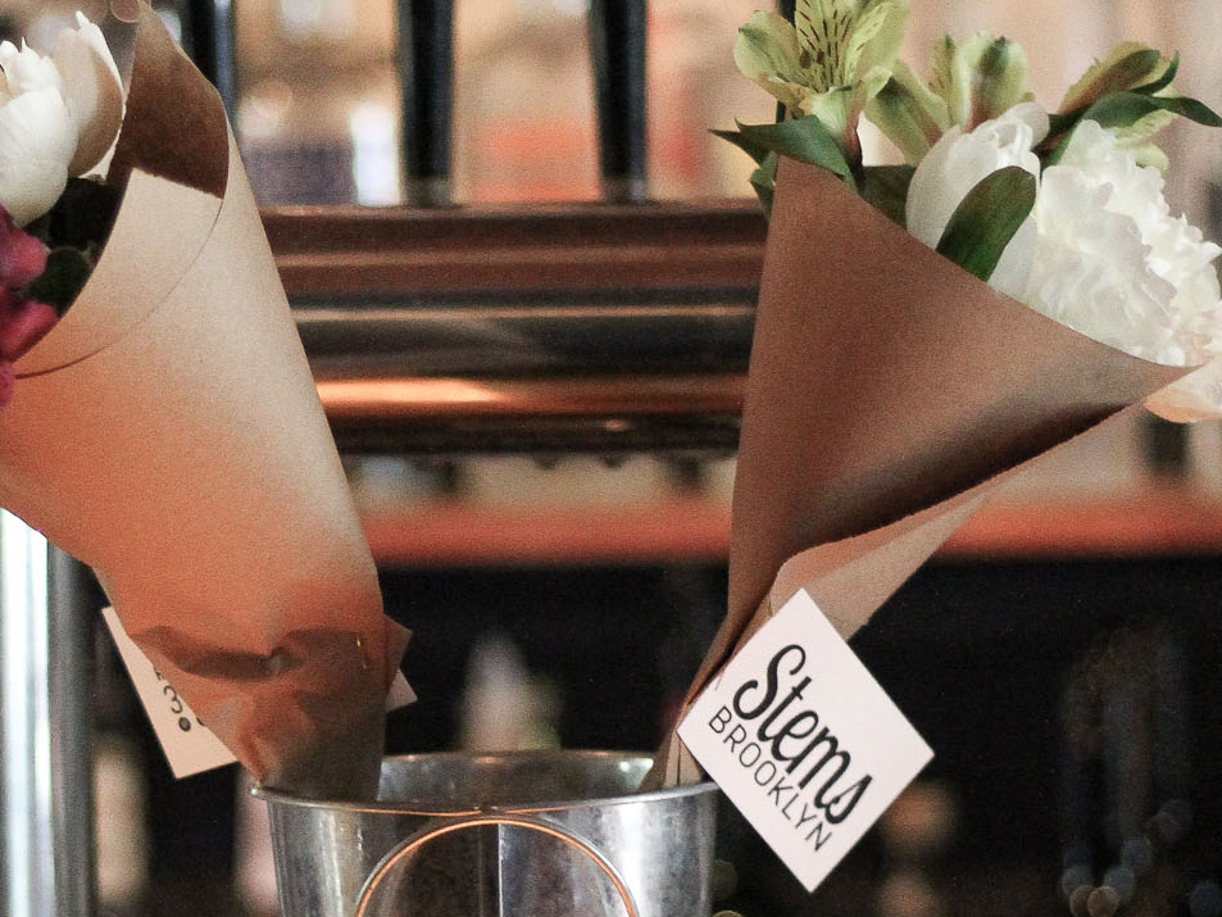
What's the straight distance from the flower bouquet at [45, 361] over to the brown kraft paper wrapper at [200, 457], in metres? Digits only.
0.07
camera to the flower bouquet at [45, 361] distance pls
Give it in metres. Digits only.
1.34
